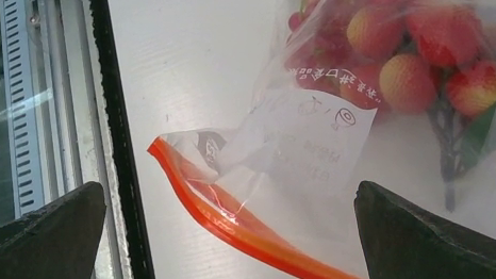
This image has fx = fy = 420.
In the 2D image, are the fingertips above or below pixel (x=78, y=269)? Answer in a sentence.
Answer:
In the 2D image, the fingertips are above pixel (x=78, y=269).
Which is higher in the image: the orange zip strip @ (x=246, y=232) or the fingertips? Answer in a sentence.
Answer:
The fingertips are higher in the image.
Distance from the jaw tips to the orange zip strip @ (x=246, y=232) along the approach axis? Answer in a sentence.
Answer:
Only counting the approach direction, the orange zip strip @ (x=246, y=232) is forward of the fingertip plane by 11 mm.
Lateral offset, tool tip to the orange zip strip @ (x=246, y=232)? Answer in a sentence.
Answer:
Seen from the wrist camera, the orange zip strip @ (x=246, y=232) is offset from the fingertips by 8 mm right.
